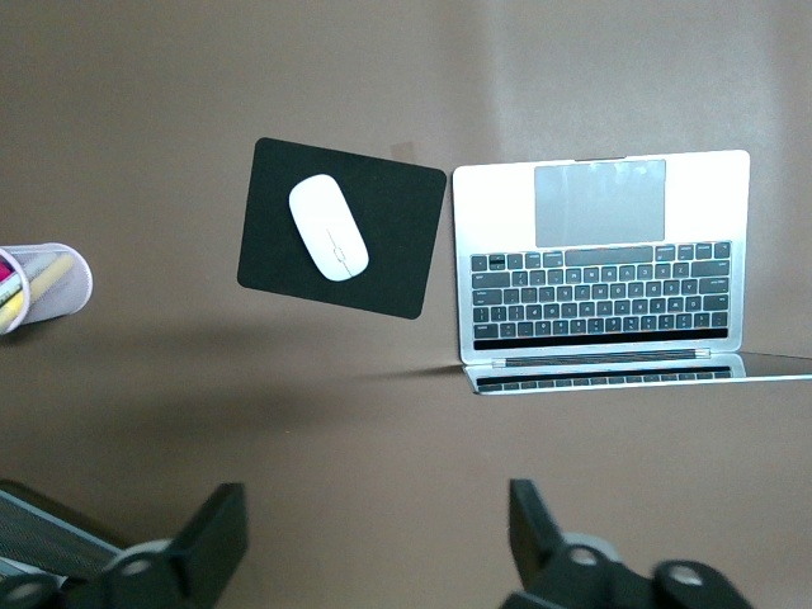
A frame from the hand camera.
Based on the hand-eye camera, up or down to aim at the laptop seen at (602, 265)? Answer in a sentence. Answer: Go up to aim at the laptop seen at (602, 265).
How should I move, left or right, to get my gripper in line with the laptop seen at (602, 265)? Tell me briefly. Answer: Easy: right.
How far ahead, along the approach direction, is the laptop seen at (602, 265) from the gripper fingers? [millimetres] Answer in a sentence. Answer: I'd say 361 millimeters.
